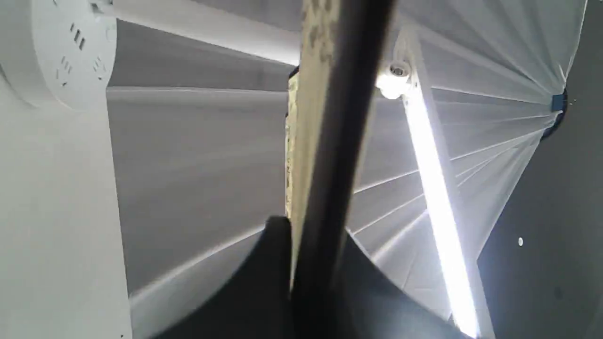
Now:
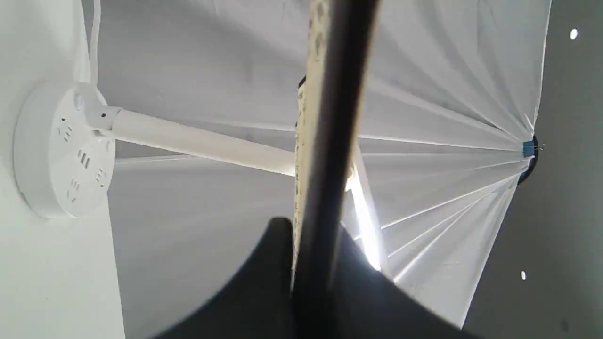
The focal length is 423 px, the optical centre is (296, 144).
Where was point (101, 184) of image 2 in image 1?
[99, 77]
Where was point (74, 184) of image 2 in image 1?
[65, 64]
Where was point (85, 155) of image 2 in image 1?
[80, 33]
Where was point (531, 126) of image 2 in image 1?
[563, 78]
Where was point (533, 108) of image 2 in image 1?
[568, 57]
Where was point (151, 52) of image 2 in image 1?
out of view
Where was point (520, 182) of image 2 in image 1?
[543, 139]
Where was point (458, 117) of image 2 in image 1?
[487, 64]
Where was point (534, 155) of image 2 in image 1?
[562, 110]
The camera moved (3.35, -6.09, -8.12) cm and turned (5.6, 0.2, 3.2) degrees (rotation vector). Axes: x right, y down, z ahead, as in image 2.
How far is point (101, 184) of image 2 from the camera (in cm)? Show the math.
In image 1: (99, 77)
Lens distortion: small
Without the rotation = (99, 77) rotated by (-5.6, -0.2, -3.2) degrees = (97, 130)
Shift in y = 130 - 184 = -54 px
Pixels from centre = 130 - 144 = -14 px
Depth = (focal length * move down - pixels from centre * move ahead) / shift = (423 * (-6.09) - (-14) * (-8.12)) / (-54) = (-2576.07 - 113.68) / (-54) = -2689.75 / (-54) = 49.8 cm
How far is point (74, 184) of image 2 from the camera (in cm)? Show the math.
In image 1: (65, 64)
Lens distortion: small
Without the rotation = (65, 64) rotated by (-5.6, -0.2, -3.2) degrees = (63, 119)
Shift in y = 119 - 184 = -65 px
Pixels from centre = 119 - 144 = -25 px
Depth = (focal length * move down - pixels from centre * move ahead) / shift = (423 * (-6.09) - (-25) * (-8.12)) / (-65) = (-2576.07 - 203) / (-65) = -2779.07 / (-65) = 42.8 cm
